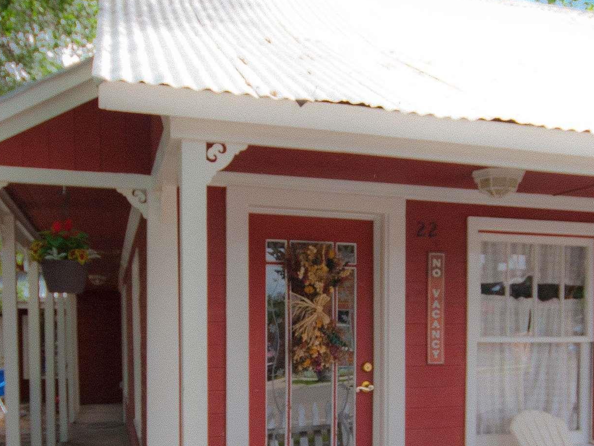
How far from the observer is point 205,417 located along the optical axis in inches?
102

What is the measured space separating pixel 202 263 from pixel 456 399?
218 cm

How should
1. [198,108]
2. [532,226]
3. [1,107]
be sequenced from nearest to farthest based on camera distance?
[198,108]
[1,107]
[532,226]

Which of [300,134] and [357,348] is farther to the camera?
[357,348]

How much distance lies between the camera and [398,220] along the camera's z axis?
407cm

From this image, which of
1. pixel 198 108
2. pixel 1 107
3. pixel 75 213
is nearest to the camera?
pixel 198 108

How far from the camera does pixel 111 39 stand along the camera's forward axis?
123 inches

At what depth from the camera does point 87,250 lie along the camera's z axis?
4.30 m

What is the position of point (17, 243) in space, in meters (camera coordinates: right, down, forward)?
(-2.67, 0.22, 6.61)

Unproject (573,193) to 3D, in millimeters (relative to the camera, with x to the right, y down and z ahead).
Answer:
(1739, -174, 4257)

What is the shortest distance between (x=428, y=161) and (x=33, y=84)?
6.56 feet

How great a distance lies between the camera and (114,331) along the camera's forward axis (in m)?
12.5

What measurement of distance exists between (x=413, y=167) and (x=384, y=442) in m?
1.62

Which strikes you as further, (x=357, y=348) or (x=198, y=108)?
(x=357, y=348)

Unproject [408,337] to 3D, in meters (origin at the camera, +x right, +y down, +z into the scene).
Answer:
(0.68, 0.70, 4.05)

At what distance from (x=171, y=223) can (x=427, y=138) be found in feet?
5.13

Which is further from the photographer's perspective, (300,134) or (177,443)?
(177,443)

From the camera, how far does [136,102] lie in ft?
8.10

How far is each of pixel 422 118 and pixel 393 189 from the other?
1278 mm

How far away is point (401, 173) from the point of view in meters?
3.82

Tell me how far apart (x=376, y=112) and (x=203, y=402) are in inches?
52.3

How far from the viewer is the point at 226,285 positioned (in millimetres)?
3799

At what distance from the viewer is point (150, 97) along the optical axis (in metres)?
2.49
